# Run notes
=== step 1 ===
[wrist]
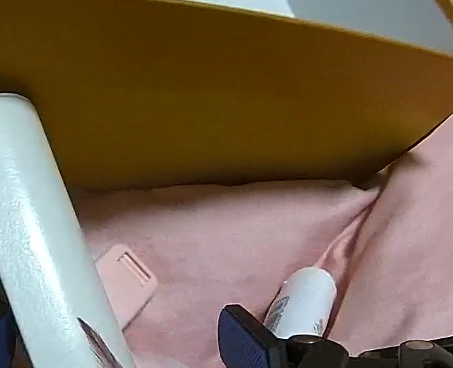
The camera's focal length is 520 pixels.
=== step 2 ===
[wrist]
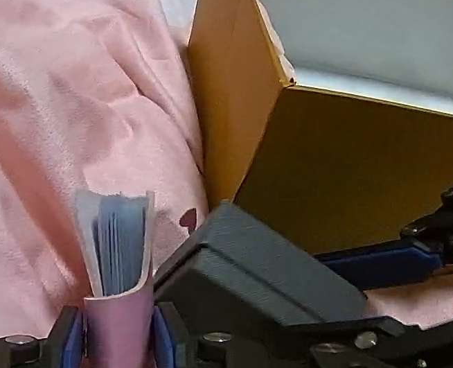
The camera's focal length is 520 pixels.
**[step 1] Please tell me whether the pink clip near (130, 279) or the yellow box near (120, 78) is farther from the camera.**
the pink clip

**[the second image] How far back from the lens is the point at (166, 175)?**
0.264 m

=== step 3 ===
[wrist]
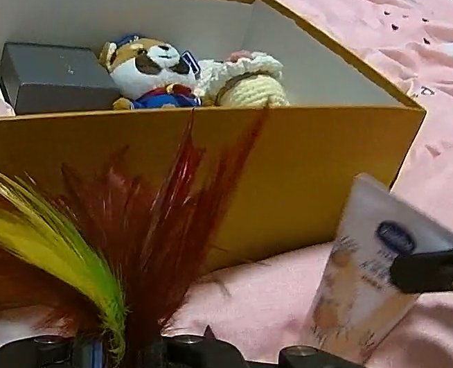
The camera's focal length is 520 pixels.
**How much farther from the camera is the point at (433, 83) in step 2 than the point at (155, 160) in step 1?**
0.243 m

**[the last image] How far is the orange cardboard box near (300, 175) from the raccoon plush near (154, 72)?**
0.148 m

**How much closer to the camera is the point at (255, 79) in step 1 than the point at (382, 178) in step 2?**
0.044 m

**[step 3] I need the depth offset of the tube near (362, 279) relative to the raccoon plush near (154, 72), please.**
-0.135 m

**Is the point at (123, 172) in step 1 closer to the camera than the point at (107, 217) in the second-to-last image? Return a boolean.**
false

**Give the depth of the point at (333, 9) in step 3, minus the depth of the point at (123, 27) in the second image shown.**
0.455 m

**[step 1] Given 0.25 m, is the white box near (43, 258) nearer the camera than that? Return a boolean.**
true

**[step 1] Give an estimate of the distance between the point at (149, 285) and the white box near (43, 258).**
0.095 m

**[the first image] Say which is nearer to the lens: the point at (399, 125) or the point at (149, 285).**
the point at (149, 285)

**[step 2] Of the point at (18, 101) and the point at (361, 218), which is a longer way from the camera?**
the point at (361, 218)

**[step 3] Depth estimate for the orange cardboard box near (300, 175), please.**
0.289 m

